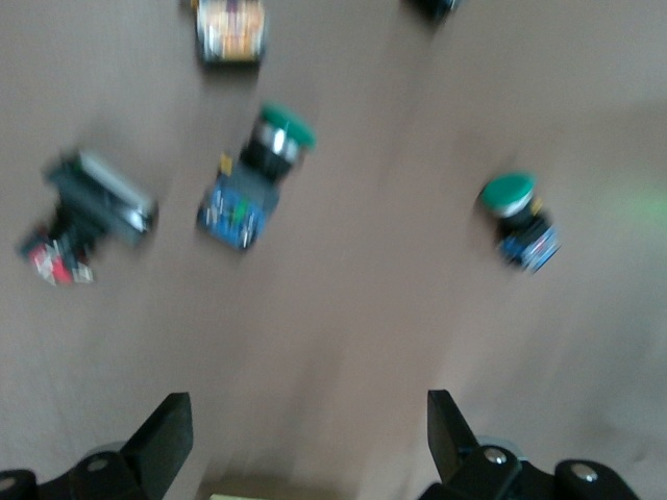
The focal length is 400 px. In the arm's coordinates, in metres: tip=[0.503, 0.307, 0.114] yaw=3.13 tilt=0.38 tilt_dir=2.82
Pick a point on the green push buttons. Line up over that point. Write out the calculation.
Green push buttons: pixel (255, 176)
Spot straight below the gripper: (256, 307)
Gap right in the image ~ -0.001 m
Gap up in the image ~ 0.086 m
Image right, in the arm's axes = (cos(yaw), sin(yaw)) = (cos(3.13), sin(3.13)) = (-1.000, 0.012)
Image up, in the arm's axes = (-sin(yaw), cos(yaw)) = (-0.012, -1.000)
Move = gap right * image right + gap up * image up = -0.001 * (-1.000, 0.012) + 0.086 * (-0.012, -1.000) = (0.000, -0.086) m
New position = tip + move = (0.503, 0.307) + (0.000, -0.086) = (0.503, 0.221) m
Length of the move = sqrt(0.000**2 + (-0.086)**2) = 0.086 m
Lined up before moving (within 0.02 m)? 0.086 >= 0.02, so no
